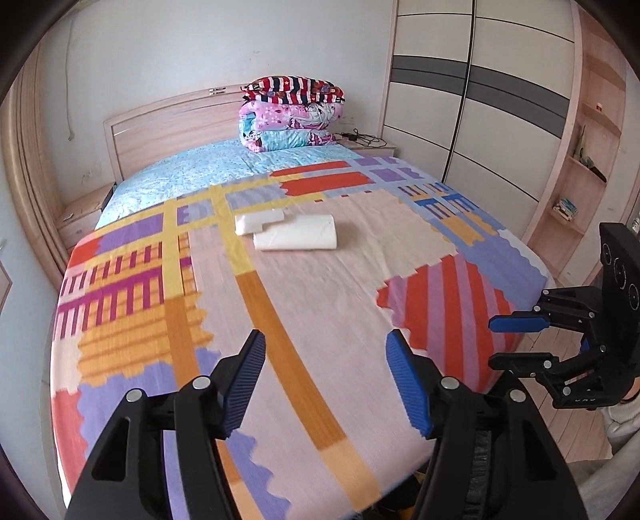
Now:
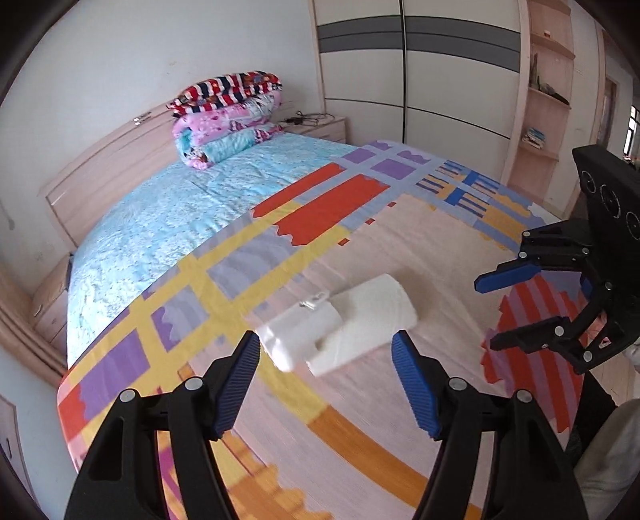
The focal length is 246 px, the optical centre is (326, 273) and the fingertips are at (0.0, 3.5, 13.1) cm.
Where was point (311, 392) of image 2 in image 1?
[249, 260]
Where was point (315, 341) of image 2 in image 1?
[263, 223]
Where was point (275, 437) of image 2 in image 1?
[213, 276]
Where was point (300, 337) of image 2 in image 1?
[256, 220]
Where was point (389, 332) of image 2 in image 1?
[311, 239]
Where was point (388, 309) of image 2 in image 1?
[315, 226]
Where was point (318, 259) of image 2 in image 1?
[296, 204]
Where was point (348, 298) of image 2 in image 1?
[296, 216]
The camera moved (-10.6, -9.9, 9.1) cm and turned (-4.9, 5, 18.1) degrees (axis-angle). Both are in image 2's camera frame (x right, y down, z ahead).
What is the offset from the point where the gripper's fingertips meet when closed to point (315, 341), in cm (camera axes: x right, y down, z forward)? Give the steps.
In image 1: (263, 223)
Lens distortion: small
Without the rotation = (263, 223) rotated by (4.9, -5, -18.1) degrees = (222, 226)
Shift in y = 226 - 341 = -115 px
Pixels from centre = 226 - 273 = -47 px
Depth = (focal length * move down - pixels from centre * move ahead) / shift = (246 * (-9.9) - (-47) * 9.1) / (-115) = (-2435.4 - (-427.7)) / (-115) = -2007.7 / (-115) = 17.5 cm
Right of the camera = (x - centre x) * depth / focal length = (315 - 326) * 17.5 / 246 = -0.8 cm
Down from the camera = (y - centre y) * depth / focal length = (341 - 273) * 17.5 / 246 = 4.8 cm
From the fingertips = (right, down, depth) - fingertips = (-0.8, 4.8, 17.5) - (0.0, 3.5, 13.1) = (-0.8, 1.3, 4.4) cm
Between the fingers? no
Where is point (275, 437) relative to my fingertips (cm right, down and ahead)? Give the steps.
In image 1: (213, 276)
Lens distortion: too large to triangulate
Depth by eye: about 15.5 cm
Right of the camera: about -3.9 cm
Down from the camera: about 12.5 cm
From the fingertips = (right, down, depth) - fingertips = (-3.9, 12.5, 15.5) - (0.0, 3.5, 13.1) = (-3.9, 9.0, 2.4) cm
Between the fingers? no
